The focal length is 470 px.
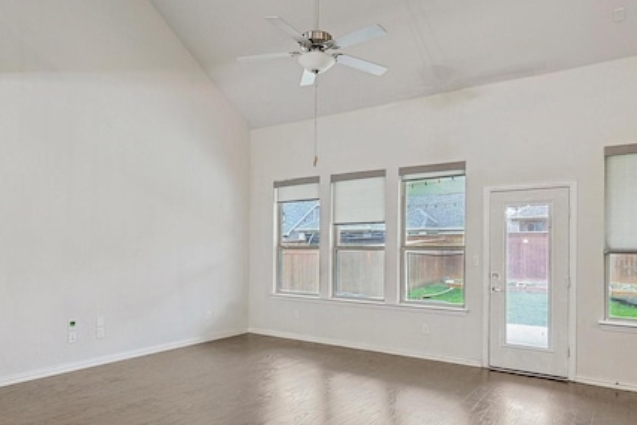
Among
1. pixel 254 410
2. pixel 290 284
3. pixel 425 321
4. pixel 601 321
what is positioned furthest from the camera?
pixel 290 284

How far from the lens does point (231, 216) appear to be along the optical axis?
7168 mm

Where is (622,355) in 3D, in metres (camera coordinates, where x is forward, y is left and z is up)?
(4.43, -3.00, -1.41)

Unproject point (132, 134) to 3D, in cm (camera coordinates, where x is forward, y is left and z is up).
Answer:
(584, 228, 93)

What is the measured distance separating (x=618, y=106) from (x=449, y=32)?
1.84m

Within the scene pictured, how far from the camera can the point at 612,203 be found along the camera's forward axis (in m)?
4.65

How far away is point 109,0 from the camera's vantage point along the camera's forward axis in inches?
225

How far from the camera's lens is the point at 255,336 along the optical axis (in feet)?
23.0

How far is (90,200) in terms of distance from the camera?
210 inches

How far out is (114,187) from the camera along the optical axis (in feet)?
18.4

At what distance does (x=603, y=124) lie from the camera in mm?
4734

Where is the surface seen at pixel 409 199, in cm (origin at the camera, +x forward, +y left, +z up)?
(608, -119, 16)

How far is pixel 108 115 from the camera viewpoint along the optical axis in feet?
18.3

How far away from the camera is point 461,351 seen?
17.6 feet

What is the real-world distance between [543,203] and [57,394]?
205 inches

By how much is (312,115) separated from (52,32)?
326cm

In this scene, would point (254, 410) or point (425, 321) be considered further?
point (425, 321)

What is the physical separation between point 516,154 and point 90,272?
4.96 m

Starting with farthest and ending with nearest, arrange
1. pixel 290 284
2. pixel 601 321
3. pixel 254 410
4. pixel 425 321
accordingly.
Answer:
pixel 290 284, pixel 425 321, pixel 601 321, pixel 254 410

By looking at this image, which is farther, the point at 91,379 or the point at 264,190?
the point at 264,190

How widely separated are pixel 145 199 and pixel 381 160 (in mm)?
3069

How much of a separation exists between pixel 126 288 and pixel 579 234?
5137 mm

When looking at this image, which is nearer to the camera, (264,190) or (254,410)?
(254,410)
